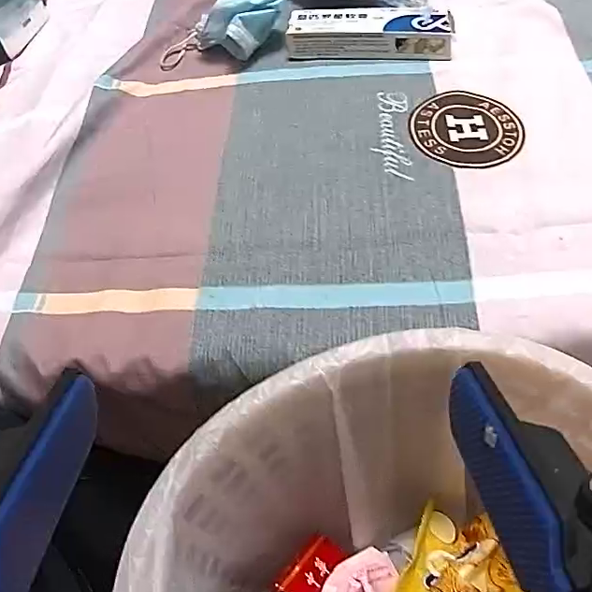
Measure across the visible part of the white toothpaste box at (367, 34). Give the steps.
Actual size ≈ 13.7 cm
Edges: (284, 34), (454, 34)
Size in pixels = 454 - 284 = 170 px
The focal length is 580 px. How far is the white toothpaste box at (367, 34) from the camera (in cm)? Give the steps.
Distance = focal length × actual size / size in pixels = 580 × 13.7 / 170 = 46.7 cm
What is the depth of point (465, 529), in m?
0.333
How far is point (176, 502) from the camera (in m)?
0.242
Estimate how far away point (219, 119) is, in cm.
42.7
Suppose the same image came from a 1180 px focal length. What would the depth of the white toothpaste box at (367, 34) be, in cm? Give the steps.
Distance = focal length × actual size / size in pixels = 1180 × 13.7 / 170 = 95.1 cm
